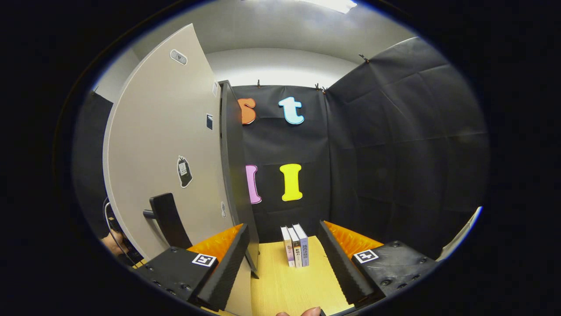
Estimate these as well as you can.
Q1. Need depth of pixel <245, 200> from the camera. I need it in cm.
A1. Around 55.6 centimetres

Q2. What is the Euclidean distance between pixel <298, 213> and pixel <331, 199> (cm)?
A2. Around 29.6 centimetres

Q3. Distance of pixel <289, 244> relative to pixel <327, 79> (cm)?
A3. Around 159.9 centimetres

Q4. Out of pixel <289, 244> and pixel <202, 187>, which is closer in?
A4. Pixel <202, 187>

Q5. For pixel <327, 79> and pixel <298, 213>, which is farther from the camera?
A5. Pixel <327, 79>

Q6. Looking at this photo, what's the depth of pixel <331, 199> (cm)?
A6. Around 106.4 centimetres

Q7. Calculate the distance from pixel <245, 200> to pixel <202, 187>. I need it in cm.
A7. Around 34.2 centimetres

